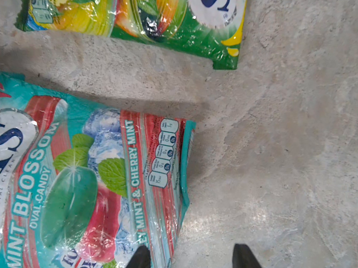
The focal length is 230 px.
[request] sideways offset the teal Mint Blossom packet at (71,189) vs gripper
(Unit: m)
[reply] Approximately 0.077 m left.
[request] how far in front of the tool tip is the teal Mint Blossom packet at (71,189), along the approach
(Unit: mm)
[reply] 60 mm more.
